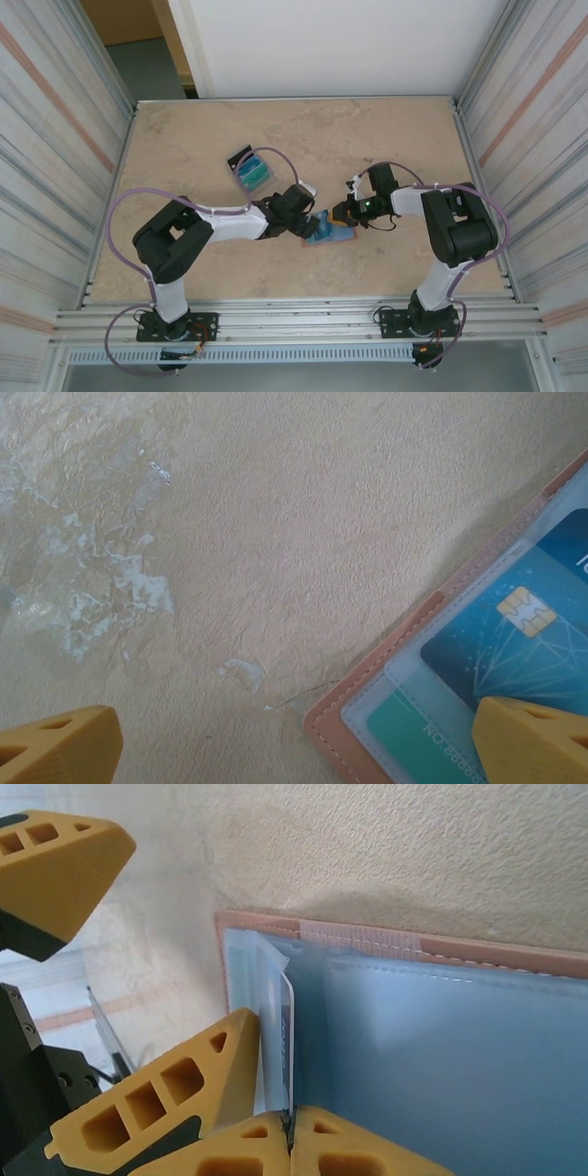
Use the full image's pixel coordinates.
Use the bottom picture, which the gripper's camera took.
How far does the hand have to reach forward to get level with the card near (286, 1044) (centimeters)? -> About 2.4 centimeters.
